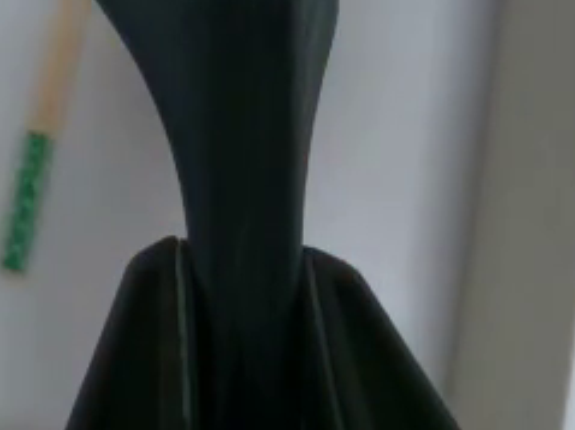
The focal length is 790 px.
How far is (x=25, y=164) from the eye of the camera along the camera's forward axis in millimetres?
378

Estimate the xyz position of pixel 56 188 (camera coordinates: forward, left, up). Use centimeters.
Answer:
(38.0, 11.3, 1.3)

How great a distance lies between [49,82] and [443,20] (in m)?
0.19

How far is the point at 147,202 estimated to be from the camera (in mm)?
380

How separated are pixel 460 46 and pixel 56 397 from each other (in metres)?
0.26

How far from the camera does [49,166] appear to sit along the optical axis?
0.38 meters

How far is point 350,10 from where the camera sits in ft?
1.28

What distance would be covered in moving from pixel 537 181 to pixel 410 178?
0.273ft

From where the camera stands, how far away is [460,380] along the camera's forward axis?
0.36 m

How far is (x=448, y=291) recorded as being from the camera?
0.38 metres

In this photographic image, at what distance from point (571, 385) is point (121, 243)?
0.698ft

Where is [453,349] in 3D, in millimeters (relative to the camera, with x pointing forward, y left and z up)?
(376, -76, -64)

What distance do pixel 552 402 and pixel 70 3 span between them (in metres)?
0.28

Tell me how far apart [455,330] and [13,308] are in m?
0.21

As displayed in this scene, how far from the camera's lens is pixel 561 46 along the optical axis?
0.31 meters

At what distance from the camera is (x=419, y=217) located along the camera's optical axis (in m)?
0.39

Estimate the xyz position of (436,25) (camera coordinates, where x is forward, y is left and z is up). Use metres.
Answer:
(0.392, -0.068, 0.088)

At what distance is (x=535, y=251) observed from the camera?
0.30 m
